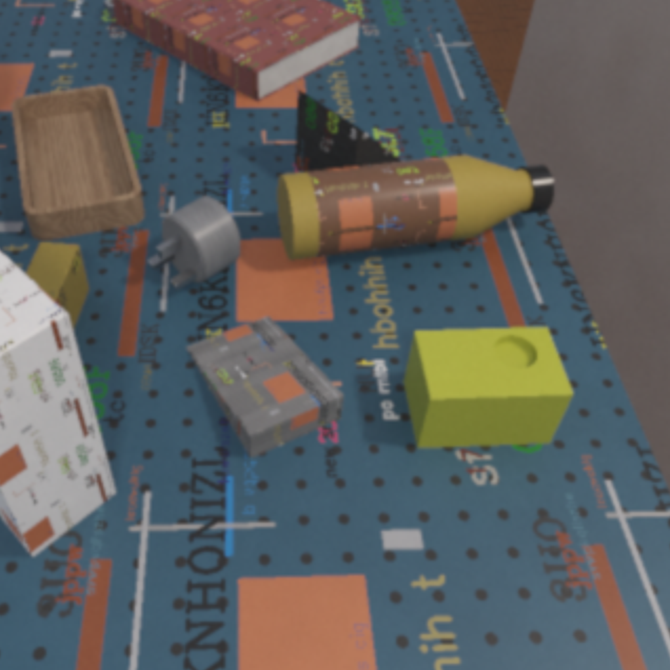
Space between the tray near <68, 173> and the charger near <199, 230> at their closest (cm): 4.0
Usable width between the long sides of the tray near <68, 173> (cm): 6.5
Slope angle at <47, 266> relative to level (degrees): 0
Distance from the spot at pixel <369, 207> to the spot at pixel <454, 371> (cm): 12.3
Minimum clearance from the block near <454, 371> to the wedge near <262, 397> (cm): 3.6
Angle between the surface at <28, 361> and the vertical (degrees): 0
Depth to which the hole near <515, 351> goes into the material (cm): 0.5
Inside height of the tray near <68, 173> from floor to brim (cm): 1.8
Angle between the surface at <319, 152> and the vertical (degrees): 0
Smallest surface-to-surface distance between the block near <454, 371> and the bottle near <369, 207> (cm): 8.8
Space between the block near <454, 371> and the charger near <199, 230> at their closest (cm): 12.1
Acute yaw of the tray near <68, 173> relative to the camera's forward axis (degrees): 24
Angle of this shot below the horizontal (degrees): 49
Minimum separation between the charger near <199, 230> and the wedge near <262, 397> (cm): 3.5
